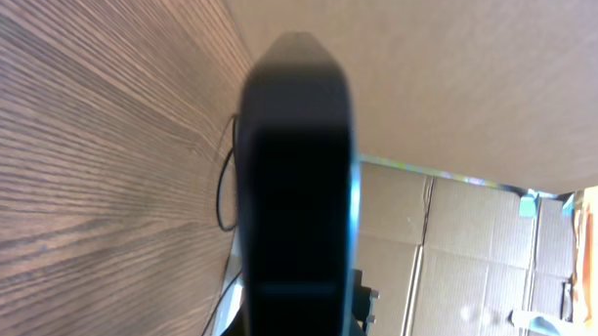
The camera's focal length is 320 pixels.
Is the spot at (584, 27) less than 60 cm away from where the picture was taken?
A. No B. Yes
B
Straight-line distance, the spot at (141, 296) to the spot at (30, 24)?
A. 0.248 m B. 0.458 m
A
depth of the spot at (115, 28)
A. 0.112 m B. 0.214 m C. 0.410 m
B
